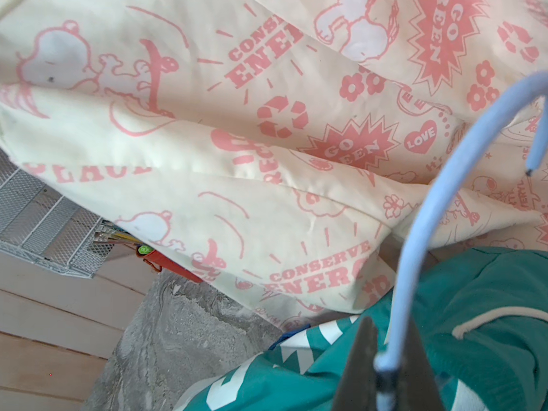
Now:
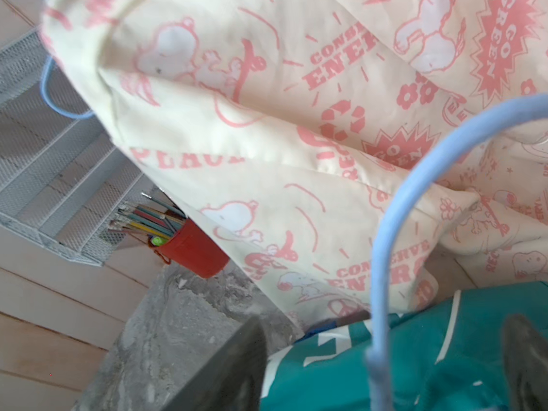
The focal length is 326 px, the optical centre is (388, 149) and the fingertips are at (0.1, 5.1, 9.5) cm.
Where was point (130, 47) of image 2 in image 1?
[8, 57]
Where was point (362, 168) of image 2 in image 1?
[287, 170]
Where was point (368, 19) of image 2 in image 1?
[281, 9]
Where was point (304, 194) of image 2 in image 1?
[222, 201]
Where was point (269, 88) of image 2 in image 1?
[189, 89]
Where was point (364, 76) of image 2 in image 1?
[297, 70]
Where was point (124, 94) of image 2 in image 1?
[6, 108]
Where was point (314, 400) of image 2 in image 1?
[279, 400]
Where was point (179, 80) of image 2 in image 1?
[75, 89]
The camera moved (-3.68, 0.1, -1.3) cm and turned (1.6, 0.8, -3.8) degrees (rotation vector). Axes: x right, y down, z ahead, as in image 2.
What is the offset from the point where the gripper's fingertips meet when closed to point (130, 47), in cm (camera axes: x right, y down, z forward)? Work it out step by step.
Match in image 1: (8, 57)
Lens distortion: small
With the camera's turn undone = (8, 57) rotated by (-1.6, -0.8, 3.8) degrees = (7, 40)
Disparity in x = 7 - 130 = -123 px
Pixels from centre = 7 - 388 = -381 px
Depth = (focal length * move right - pixels from centre * move ahead) / disparity = (326 * (-3.68) - (-381) * (-1.3)) / (-123) = (-1199.68 - 495.3) / (-123) = -1694.98 / (-123) = 13.8 cm
Right of the camera ≈ -10.9 cm
Down from the camera ≈ -4.0 cm
Offset = (right, down, depth) - fingertips = (-10.9, -4.0, 13.8) - (0.1, 5.1, 9.5) = (-11.0, -9.1, 4.3) cm
Would the fingertips close on that exact spot? no
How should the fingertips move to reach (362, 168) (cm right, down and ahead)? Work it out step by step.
Match in image 1: (287, 170)
Lens distortion: small
With the camera's turn undone = (287, 170) rotated by (-1.6, -0.8, 3.8) degrees = (280, 172)
Disparity in x = 280 - 362 = -82 px
Pixels from centre = 280 - 388 = -108 px
Depth = (focal length * move right - pixels from centre * move ahead) / disparity = (326 * (-3.68) - (-108) * (-1.3)) / (-82) = (-1199.68 - 140.4) / (-82) = -1340.08 / (-82) = 16.3 cm
Right of the camera = (x - centre x) * depth / focal length = (362 - 388) * 16.3 / 326 = -1.3 cm
Down from the camera = (y - centre y) * depth / focal length = (168 - 149) * 16.3 / 326 = 0.9 cm
Offset = (right, down, depth) - fingertips = (-1.3, 0.9, 16.3) - (0.1, 5.1, 9.5) = (-1.4, -4.2, 6.8) cm
Would the fingertips close on that exact spot? no
